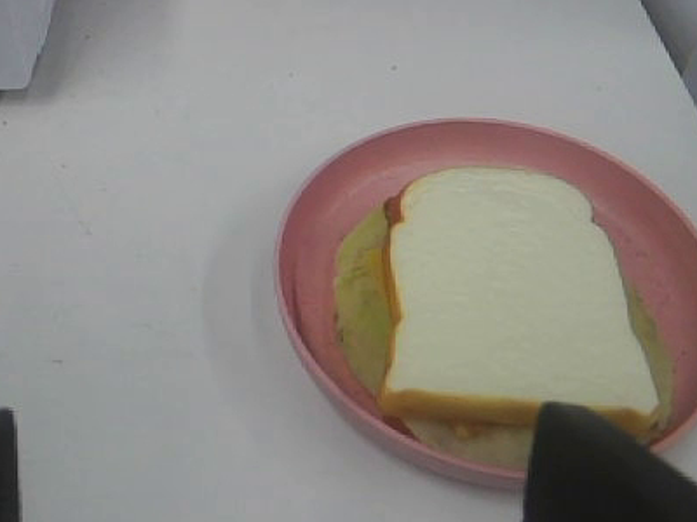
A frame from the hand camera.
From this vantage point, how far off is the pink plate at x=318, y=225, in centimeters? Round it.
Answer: 44
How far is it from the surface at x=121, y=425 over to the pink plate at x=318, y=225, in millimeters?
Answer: 139
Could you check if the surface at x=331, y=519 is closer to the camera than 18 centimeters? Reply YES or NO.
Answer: NO
